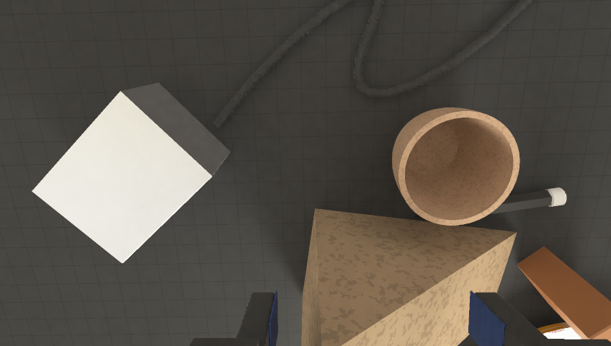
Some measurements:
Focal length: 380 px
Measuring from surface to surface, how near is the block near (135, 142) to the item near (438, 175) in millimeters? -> 91
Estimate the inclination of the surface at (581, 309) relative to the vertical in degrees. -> 0
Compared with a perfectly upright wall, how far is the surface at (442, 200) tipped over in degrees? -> 10
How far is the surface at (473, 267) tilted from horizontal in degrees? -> 43
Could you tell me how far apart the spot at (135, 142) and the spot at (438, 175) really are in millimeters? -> 169
